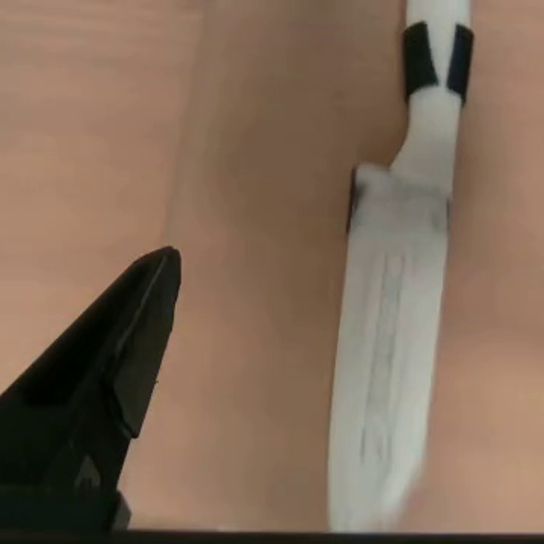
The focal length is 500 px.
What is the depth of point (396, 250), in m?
0.22
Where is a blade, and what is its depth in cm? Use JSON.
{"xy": [387, 348], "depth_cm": 20.6}
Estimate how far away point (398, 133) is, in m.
0.23
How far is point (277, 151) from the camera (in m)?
0.23
